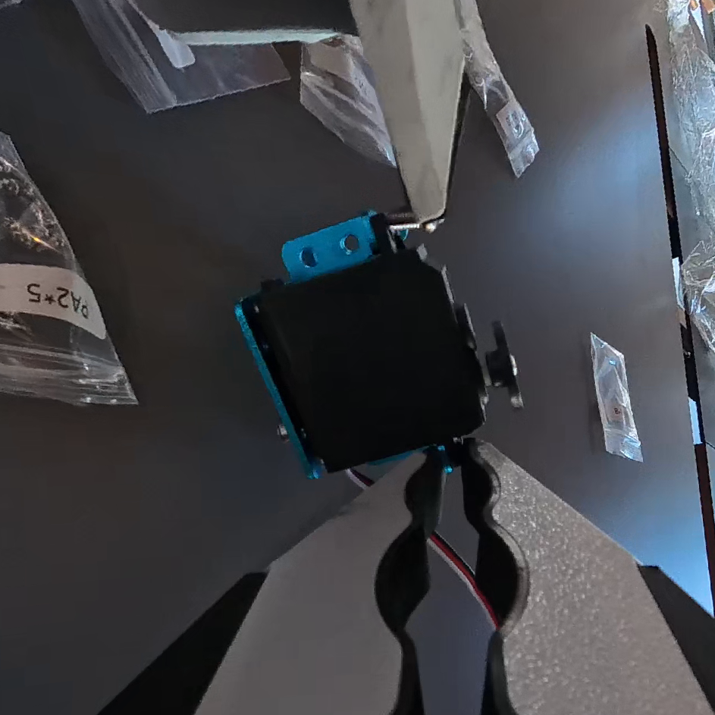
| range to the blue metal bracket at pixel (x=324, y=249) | 15 centimetres |
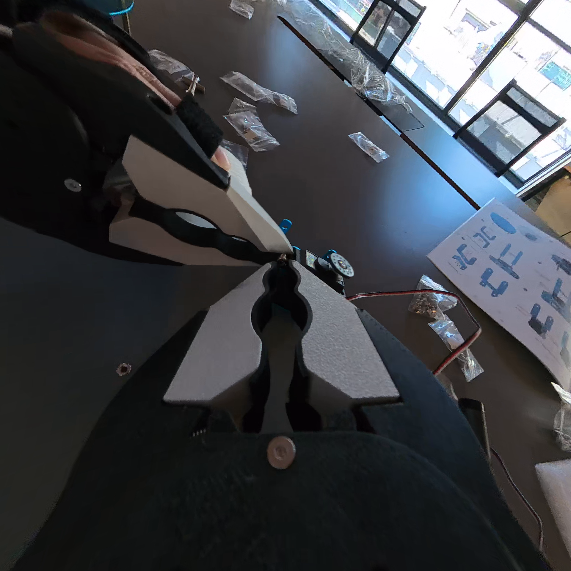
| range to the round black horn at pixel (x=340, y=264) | 16 centimetres |
